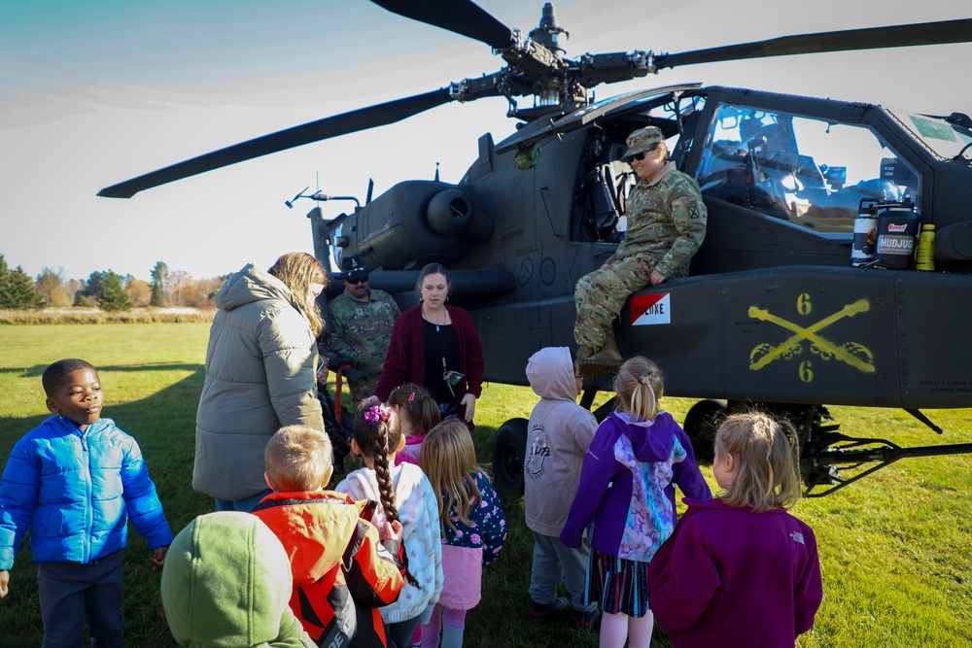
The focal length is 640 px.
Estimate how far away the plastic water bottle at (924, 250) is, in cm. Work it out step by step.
Opposite edges: (925, 223), (925, 271)
True span ≈ 23.2 cm
Span in pixels = 271 - 223 = 48 px
Distance from the camera = focal length * true span / span in pixels = 640 * 23.2 / 48 = 309.3 cm
